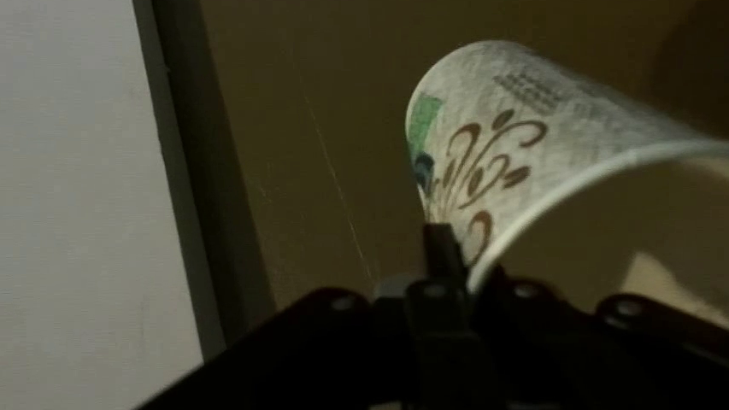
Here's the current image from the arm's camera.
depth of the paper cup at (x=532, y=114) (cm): 16.3
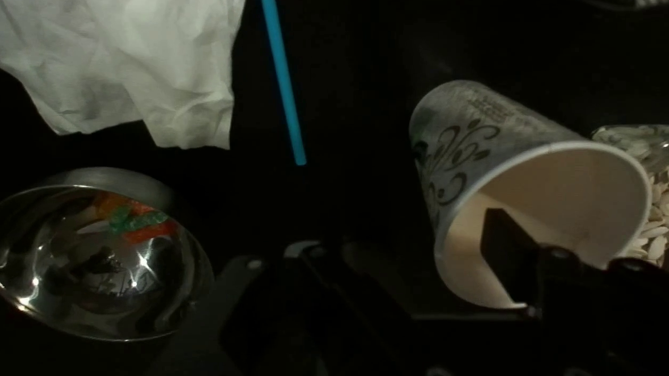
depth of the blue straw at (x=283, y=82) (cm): 23.0
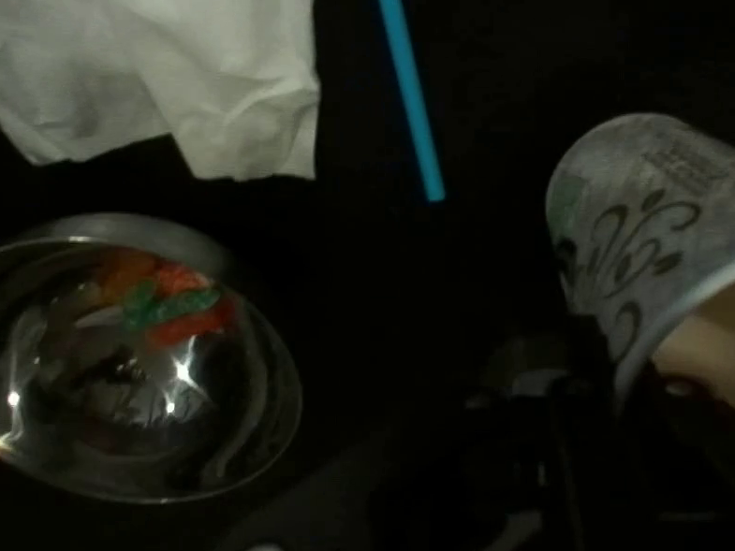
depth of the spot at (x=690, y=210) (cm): 14.1
